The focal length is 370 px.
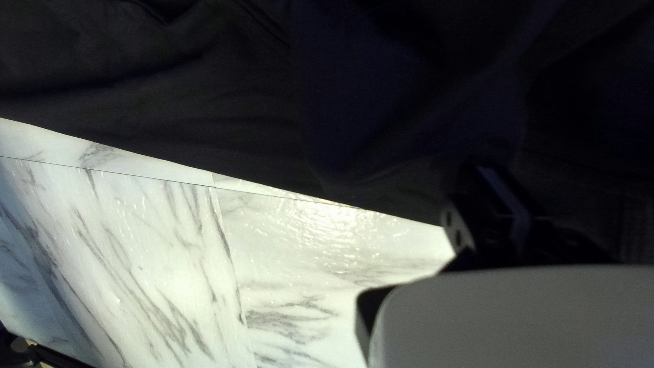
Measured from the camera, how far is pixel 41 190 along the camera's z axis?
0.344 m

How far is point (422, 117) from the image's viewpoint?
0.510ft

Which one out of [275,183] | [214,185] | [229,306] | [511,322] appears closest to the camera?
[511,322]

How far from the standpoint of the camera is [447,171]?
0.177 meters

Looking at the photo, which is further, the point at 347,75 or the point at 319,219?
the point at 319,219

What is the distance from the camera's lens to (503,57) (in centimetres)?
14.1

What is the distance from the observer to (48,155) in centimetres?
31.4

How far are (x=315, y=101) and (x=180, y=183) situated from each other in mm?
143

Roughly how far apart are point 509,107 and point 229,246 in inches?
8.23

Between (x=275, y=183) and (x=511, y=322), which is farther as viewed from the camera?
(x=275, y=183)

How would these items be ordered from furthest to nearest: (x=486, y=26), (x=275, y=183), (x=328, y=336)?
(x=328, y=336)
(x=275, y=183)
(x=486, y=26)

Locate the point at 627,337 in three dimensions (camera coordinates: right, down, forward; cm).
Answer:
(5.2, 2.5, 6.3)

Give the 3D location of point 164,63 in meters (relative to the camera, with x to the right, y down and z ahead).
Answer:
(-0.097, -0.076, 0.216)

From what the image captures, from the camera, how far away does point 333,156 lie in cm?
17.8

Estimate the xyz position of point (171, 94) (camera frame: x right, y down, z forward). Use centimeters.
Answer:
(-9.5, -6.0, 22.3)

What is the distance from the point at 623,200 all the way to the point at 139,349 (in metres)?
0.464

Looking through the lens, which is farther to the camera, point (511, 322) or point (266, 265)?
point (266, 265)

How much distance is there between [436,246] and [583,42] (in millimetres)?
118

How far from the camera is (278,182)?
0.745 ft

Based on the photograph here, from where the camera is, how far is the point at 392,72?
6.21 inches

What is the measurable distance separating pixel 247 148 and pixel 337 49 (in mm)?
89

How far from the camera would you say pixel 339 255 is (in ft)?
0.788

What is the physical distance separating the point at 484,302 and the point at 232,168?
192 millimetres
